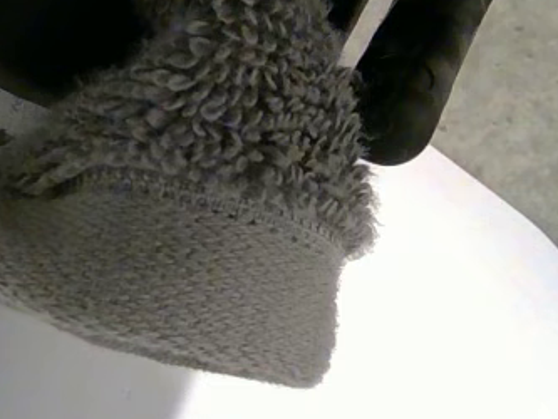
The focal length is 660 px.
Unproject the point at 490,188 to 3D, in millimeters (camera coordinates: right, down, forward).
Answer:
(194, -21, 653)

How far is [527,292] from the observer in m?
0.516

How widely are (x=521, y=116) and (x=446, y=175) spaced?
89mm

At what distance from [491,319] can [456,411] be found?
0.116 metres

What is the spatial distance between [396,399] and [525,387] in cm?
12.1

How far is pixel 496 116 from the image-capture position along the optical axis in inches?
24.46

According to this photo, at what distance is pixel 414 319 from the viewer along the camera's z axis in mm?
380

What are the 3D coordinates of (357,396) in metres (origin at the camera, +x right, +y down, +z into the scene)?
(0.033, 0.081, 0.301)

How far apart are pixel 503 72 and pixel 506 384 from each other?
31.0 centimetres

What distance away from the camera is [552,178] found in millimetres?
640

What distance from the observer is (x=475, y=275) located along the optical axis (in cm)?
47.8

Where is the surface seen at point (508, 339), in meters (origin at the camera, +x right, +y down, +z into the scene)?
(0.139, 0.079, 0.438)

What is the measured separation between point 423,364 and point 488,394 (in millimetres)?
45

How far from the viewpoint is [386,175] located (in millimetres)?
509

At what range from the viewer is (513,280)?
51.7cm

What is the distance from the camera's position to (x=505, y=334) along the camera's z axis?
438 mm

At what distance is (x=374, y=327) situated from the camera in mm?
348
